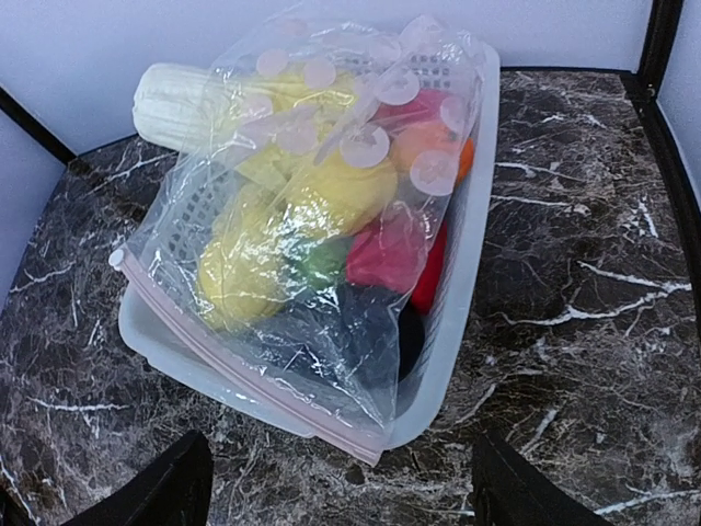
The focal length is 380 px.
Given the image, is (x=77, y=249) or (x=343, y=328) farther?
(x=77, y=249)

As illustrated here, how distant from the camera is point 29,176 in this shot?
668mm

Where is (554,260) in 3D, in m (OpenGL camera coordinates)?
(0.185, 0.003, -0.288)

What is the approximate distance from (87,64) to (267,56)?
52.8cm

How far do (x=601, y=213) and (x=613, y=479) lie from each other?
231 millimetres

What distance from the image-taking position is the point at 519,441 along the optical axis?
236 mm

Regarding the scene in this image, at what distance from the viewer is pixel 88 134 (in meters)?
0.700

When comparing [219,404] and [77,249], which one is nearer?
[219,404]

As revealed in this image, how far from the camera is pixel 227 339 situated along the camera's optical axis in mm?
237

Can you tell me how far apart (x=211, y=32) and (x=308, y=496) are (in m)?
0.588

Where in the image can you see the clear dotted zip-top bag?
(329, 186)

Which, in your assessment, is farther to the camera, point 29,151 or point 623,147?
point 29,151

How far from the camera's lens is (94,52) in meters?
0.490

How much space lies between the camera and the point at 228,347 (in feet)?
0.727

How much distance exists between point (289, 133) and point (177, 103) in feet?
0.327

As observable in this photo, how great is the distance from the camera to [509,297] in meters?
0.288

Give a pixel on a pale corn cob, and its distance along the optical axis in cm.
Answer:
(175, 104), 26.8 cm

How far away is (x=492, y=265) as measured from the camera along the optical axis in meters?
0.305

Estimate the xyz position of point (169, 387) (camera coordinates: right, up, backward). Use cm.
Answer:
(-18.1, -13.1, -35.5)
